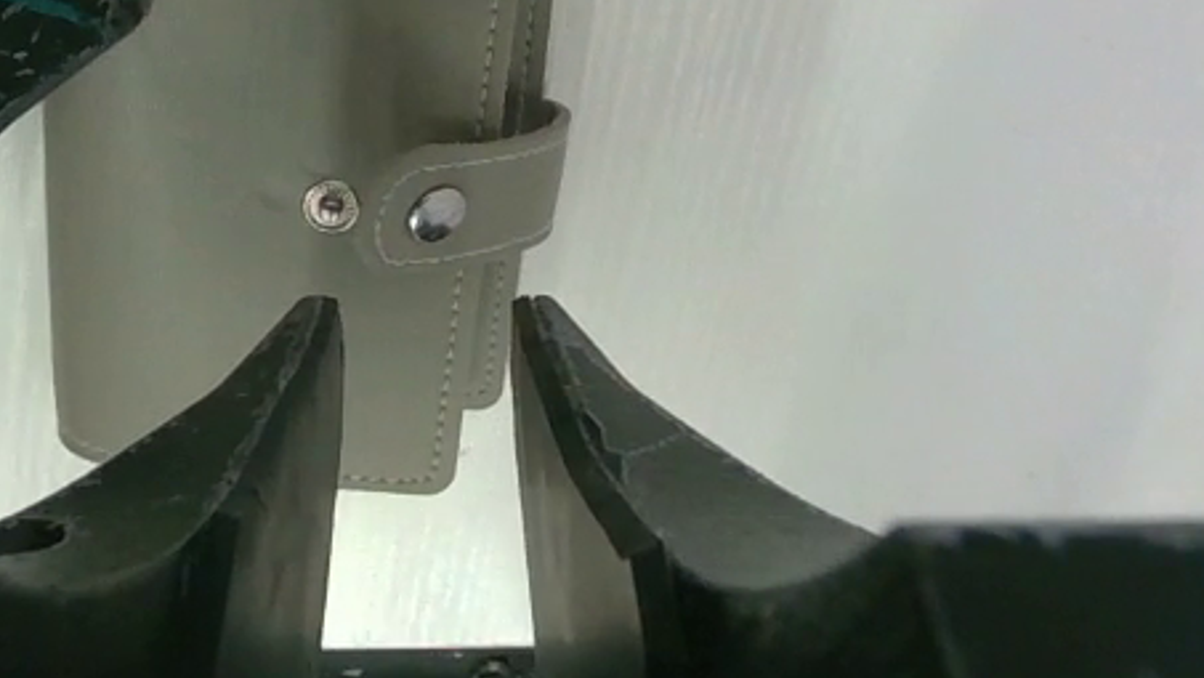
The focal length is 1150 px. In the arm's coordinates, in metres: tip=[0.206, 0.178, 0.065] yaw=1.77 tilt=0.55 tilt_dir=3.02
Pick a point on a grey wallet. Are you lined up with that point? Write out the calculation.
Grey wallet: at (312, 142)
Going straight down, the gripper lands at: (395, 244)
Offset right in the picture ≈ -0.011 m
Offset up in the picture ≈ 0.012 m
Picture right, in the arm's axes = (cos(yaw), sin(yaw)) = (cos(1.77), sin(1.77)) = (-0.198, 0.980)
Picture up, in the arm's axes = (-sin(yaw), cos(yaw)) = (-0.980, -0.198)
Move = offset right × picture right + offset up × picture up = -0.011 × (-0.198, 0.980) + 0.012 × (-0.980, -0.198) = (-0.010, -0.013) m
Target = tip + move = (0.206, 0.178) + (-0.010, -0.013) = (0.196, 0.165) m
Distance to move = √((-0.010)² + (-0.013)²) = 0.016 m
Lined up (within 0.02 m)? 0.016 < 0.02, so yes
